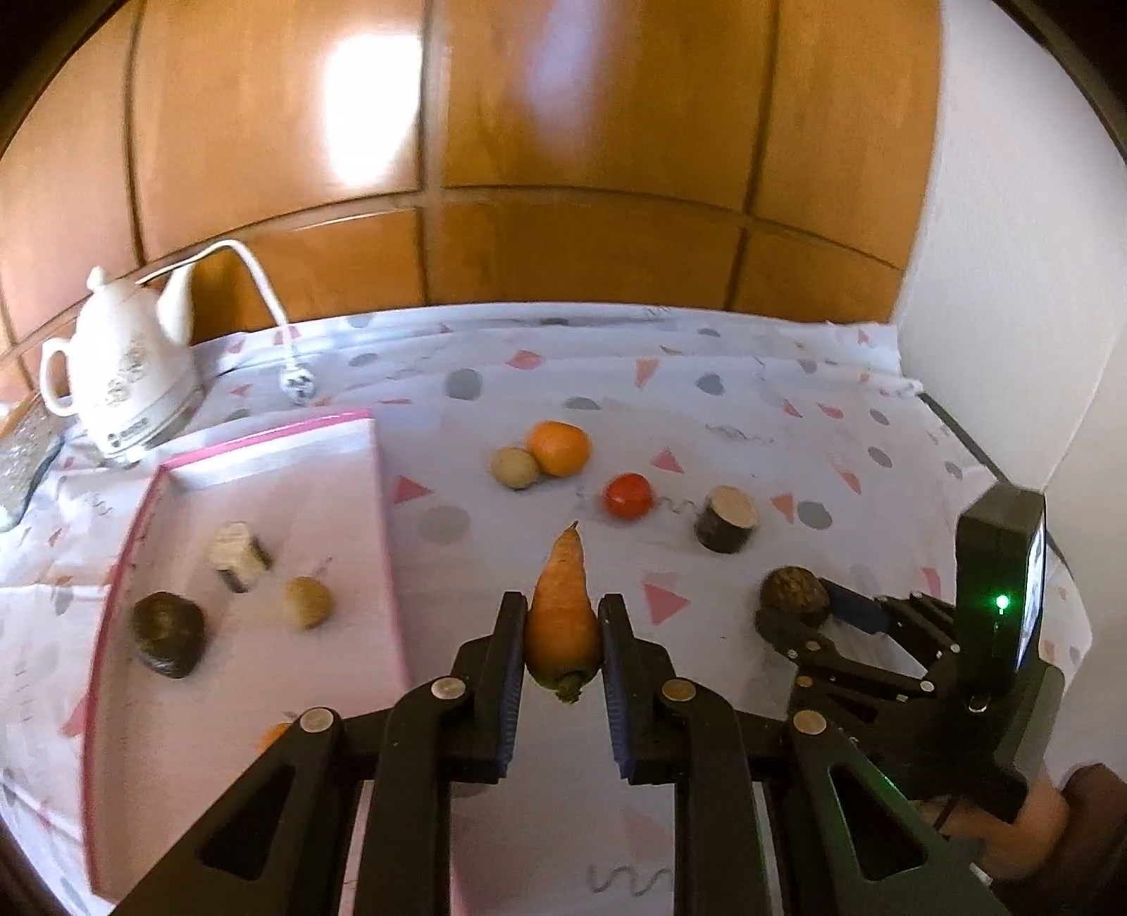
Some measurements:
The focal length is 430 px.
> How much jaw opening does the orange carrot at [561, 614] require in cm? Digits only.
1.7
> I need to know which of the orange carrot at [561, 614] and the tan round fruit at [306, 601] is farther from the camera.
tan round fruit
